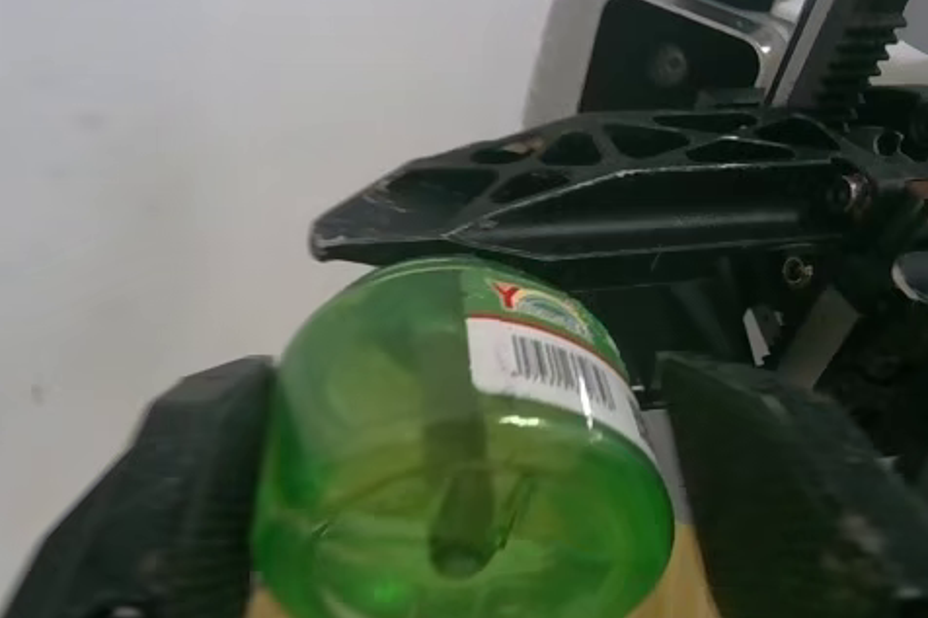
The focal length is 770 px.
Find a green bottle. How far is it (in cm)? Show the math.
Location: (464, 502)
Opposite edges: (266, 461), (654, 461)
Apparent span = 654 − 266 = 388 px
Actual span ≈ 4.3 cm
Distance = focal length × actual span / apparent span = 770 × 4.3 / 388 = 8.5 cm
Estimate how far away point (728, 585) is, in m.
0.081
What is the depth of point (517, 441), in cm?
8.5
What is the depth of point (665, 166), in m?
0.105
